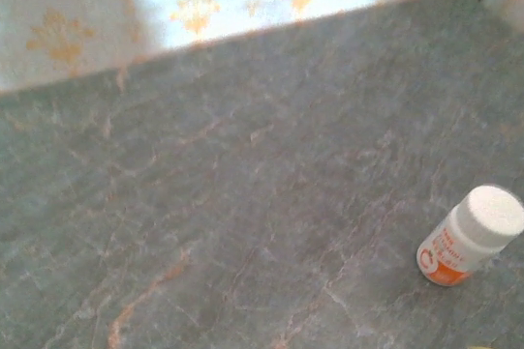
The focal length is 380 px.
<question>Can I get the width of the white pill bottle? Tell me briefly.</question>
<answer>1.6 in wide.</answer>
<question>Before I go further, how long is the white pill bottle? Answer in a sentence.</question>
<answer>That's around 3.5 in.</answer>
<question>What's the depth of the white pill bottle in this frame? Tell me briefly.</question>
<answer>Roughly 9.8 in.</answer>
